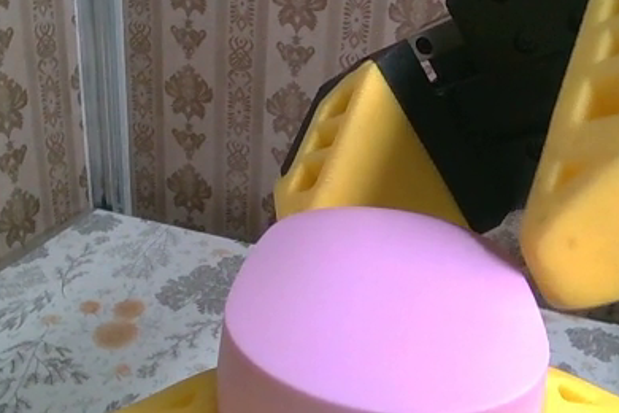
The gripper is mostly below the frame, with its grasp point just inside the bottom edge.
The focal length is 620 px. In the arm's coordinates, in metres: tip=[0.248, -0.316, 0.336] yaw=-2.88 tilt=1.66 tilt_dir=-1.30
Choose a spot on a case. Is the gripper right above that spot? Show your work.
Case: pixel (381, 367)
Spot straight below the gripper: (374, 402)
Offset right in the picture ≈ -0.001 m
Offset up in the picture ≈ -0.018 m (measured in the arm's xy plane; from this camera angle, the point appears above the landing spot)
Picture right, in the arm's axes = (cos(yaw), sin(yaw)) = (cos(-2.88), sin(-2.88)) = (-0.966, -0.259)
Picture up, in the arm's axes = (-sin(yaw), cos(yaw)) = (0.259, -0.966)
Move = offset right × picture right + offset up × picture up = -0.001 × (-0.966, -0.259) + (-0.018) × (0.259, -0.966) = (-0.004, 0.018) m
Target = tip + move = (0.248, -0.316) + (-0.004, 0.018) = (0.244, -0.298) m
Distance to move = √((-0.004)² + 0.018²) = 0.018 m
Lined up (within 0.02 m)? 0.018 < 0.02, so yes
